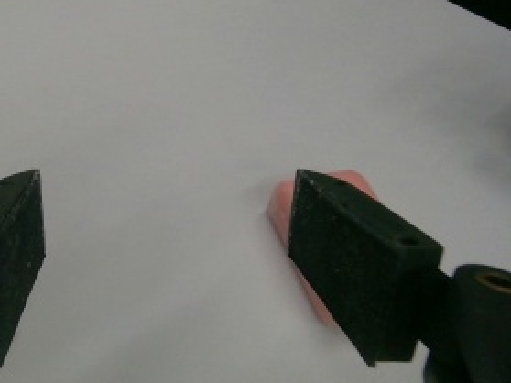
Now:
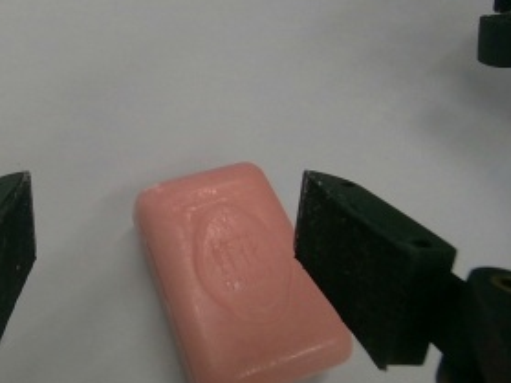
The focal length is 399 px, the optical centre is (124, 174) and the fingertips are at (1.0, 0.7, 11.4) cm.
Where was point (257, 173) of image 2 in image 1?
[360, 178]
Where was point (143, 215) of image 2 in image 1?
[284, 196]
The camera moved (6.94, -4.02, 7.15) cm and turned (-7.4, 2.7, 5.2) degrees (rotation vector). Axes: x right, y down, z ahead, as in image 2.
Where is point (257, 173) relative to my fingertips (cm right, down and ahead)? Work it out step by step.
Match in image 1: (360, 178)
Lens distortion: small
Corrected for the turn = (360, 178) rotated by (7.4, -2.7, -5.2) degrees = (335, 107)
Disparity in x = 335 - 257 = 78 px
Pixels from centre = 335 - 124 = 211 px
Depth = (focal length · move right - pixels from centre · move ahead) / disparity = (399 · 6.94 - 211 · 7.15) / 78 = (2769.06 - 1508.65) / 78 = 1260.41 / 78 = 16.2 cm
Right of the camera = (x - centre x) · depth / focal length = (257 - 124) · 16.2 / 399 = 5.4 cm
Down from the camera = (y - centre y) · depth / focal length = (173 - 174) · 16.2 / 399 = 0.0 cm
Offset = (right, down, depth) - fingertips = (5.4, 0.0, 16.2) - (1.0, 0.7, 11.4) = (4.4, -0.7, 4.8) cm
Would closing now pinch that exact spot? no
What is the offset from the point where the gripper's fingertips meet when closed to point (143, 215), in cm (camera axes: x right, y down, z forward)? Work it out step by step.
Match in image 1: (284, 196)
Lens distortion: small
Corrected for the turn = (284, 196) rotated by (7.4, -2.7, -5.2) degrees = (262, 131)
Disparity in x = 262 - 143 = 119 px
Pixels from centre = 262 - 124 = 138 px
Depth = (focal length · move right - pixels from centre · move ahead) / disparity = (399 · 6.94 - 138 · 7.15) / 119 = (2769.06 - 986.7) / 119 = 1782.36 / 119 = 15.0 cm
Right of the camera = (x - centre x) · depth / focal length = (143 - 124) · 15.0 / 399 = 0.7 cm
Down from the camera = (y - centre y) · depth / focal length = (215 - 174) · 15.0 / 399 = 1.5 cm
Offset = (right, down, depth) - fingertips = (0.7, 1.5, 15.0) - (1.0, 0.7, 11.4) = (-0.3, 0.8, 3.6) cm
Would closing now pinch that exact spot? no
